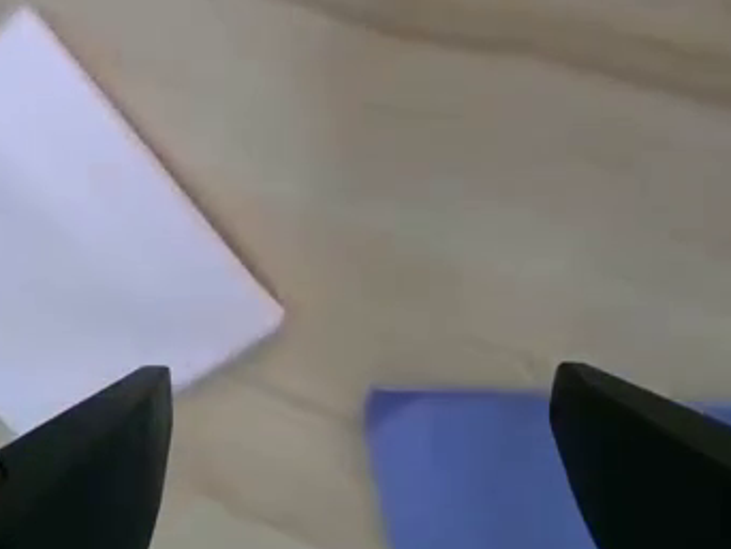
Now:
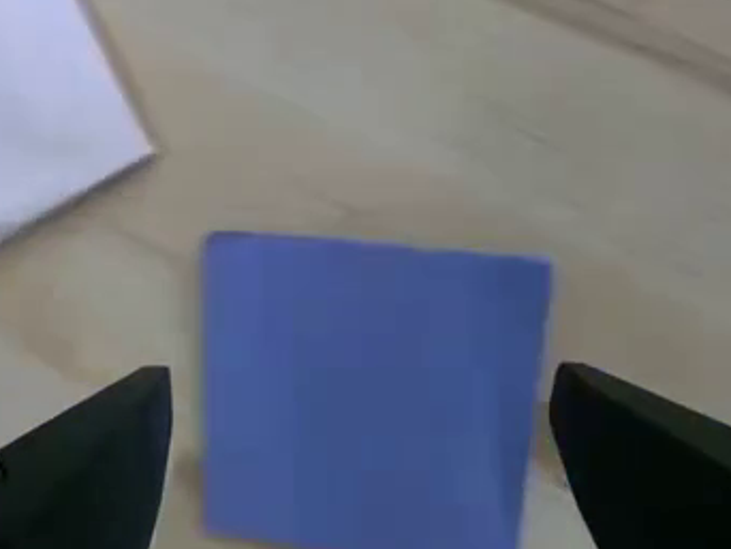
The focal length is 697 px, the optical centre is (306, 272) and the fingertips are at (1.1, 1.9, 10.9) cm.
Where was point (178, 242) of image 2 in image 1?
[334, 397]
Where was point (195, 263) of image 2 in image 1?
[360, 422]
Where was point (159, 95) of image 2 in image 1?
[275, 252]
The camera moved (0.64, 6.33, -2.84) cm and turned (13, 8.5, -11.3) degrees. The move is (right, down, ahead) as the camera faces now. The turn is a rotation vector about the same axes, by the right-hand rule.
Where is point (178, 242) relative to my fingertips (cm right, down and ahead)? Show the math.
In image 1: (334, 397)
Lens distortion: small
Without the rotation = (334, 397) rotated by (-13, -8.5, 11.3) degrees = (185, 564)
Shift in y = 564 − 242 = 322 px
Pixels from centre = 564 − 272 = 292 px
Depth = (focal length × move down − pixels from centre × move ahead) ÷ shift = (697 × 6.33 − 292 × (-2.84)) ÷ 322 = (4412.01 − (-829.28)) ÷ 322 = 5241.29 ÷ 322 = 16.3 cm
Right of the camera = (x − centre x) × depth ÷ focal length = (178 − 306) × 16.3 ÷ 697 = -3.0 cm
Down from the camera = (y − centre y) × depth ÷ focal length = (242 − 272) × 16.3 ÷ 697 = -0.7 cm
From the fingertips = (right, down, depth) − fingertips = (-3.0, -0.7, 16.3) − (1.1, 1.9, 10.9) = (-4.1, -2.6, 5.4) cm
Between the fingers? no
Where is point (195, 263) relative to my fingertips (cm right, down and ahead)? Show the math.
In image 1: (360, 422)
Lens distortion: small
Without the rotation = (360, 422) rotated by (-13, -8.5, 11.3) degrees = (207, 597)
Shift in y = 597 − 263 = 334 px
Pixels from centre = 597 − 272 = 325 px
Depth = (focal length × move down − pixels from centre × move ahead) ÷ shift = (697 × 6.33 − 325 × (-2.84)) ÷ 334 = (4412.01 − (-923)) ÷ 334 = 5335.01 ÷ 334 = 16.0 cm
Right of the camera = (x − centre x) × depth ÷ focal length = (195 − 306) × 16.0 ÷ 697 = -2.5 cm
Down from the camera = (y − centre y) × depth ÷ focal length = (263 − 272) × 16.0 ÷ 697 = -0.2 cm
From the fingertips = (right, down, depth) − fingertips = (-2.5, -0.2, 16.0) − (1.1, 1.9, 10.9) = (-3.6, -2.1, 5.1) cm
Between the fingers? no
